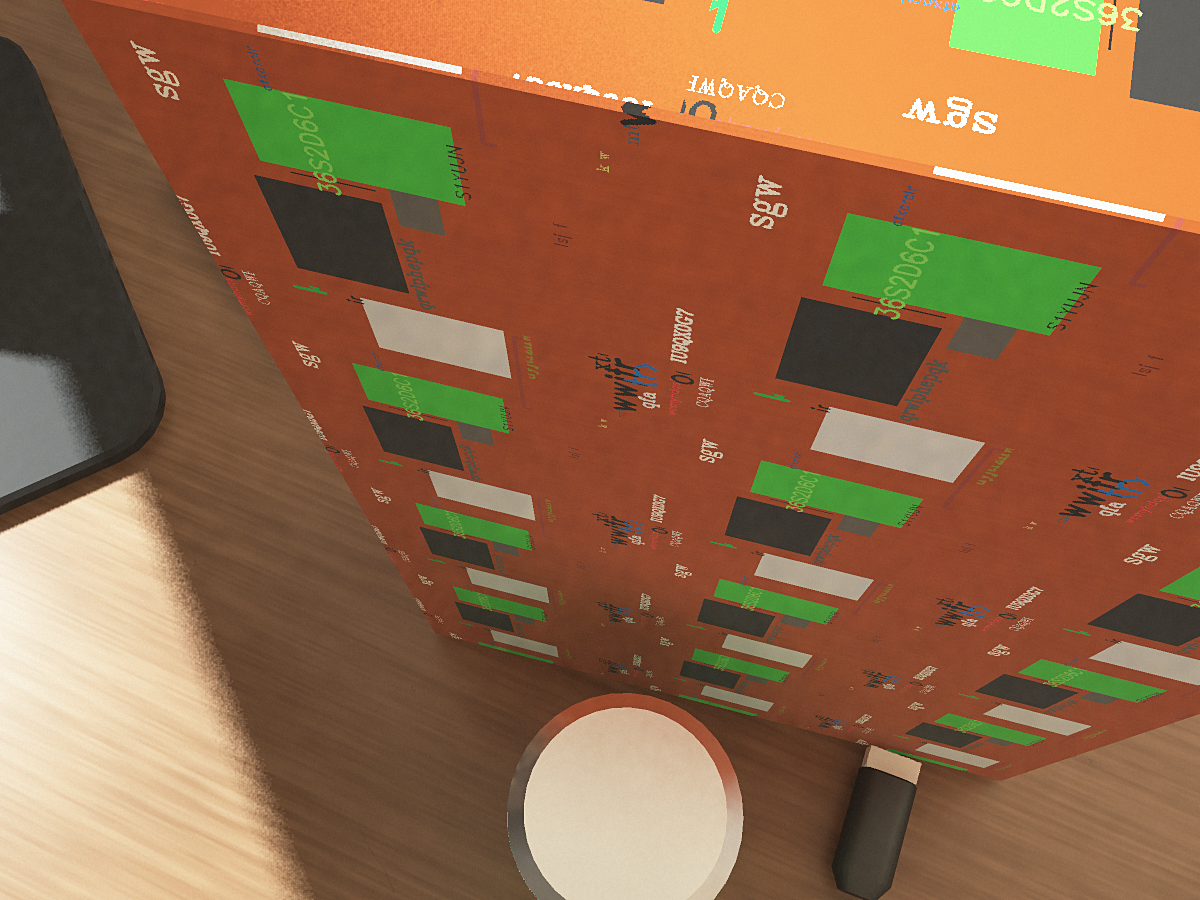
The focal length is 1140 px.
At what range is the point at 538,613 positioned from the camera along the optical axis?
0.332 metres

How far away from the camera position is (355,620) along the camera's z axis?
404 mm

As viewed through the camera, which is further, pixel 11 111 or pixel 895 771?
pixel 11 111

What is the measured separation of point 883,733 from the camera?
36.1cm

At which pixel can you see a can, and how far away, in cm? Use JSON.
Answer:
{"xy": [624, 804], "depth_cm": 25.2}

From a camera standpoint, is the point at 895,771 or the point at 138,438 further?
the point at 138,438

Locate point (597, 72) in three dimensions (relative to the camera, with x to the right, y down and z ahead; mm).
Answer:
(0, -39, 118)

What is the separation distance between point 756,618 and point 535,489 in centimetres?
7.6

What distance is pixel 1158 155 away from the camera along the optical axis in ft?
0.373

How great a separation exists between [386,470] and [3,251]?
29.1cm

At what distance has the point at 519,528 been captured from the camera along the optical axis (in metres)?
0.260

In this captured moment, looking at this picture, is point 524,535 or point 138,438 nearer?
point 524,535

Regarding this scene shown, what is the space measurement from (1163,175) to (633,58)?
0.178 ft

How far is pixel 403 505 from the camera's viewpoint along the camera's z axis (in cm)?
26.7

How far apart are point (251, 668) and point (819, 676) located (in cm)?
20.1

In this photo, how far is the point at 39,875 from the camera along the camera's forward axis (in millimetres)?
372

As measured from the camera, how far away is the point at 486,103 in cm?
12.1

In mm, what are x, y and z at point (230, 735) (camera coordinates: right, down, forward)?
(-126, 98, 389)
